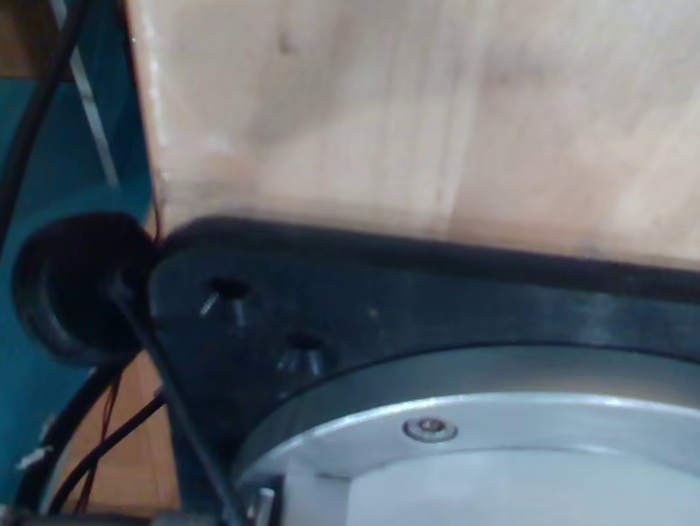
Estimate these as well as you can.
### Give the range difference of pixel column 99, row 213 relative to pixel column 553, row 168. Use m.
It's 0.03 m deeper.

### Please tell me the depth of pixel column 322, row 200 as seen from the camera. Use m.
Its depth is about 0.12 m.

### Distance from camera to pixel column 614, row 507: does it exceed 0.2 m?
No

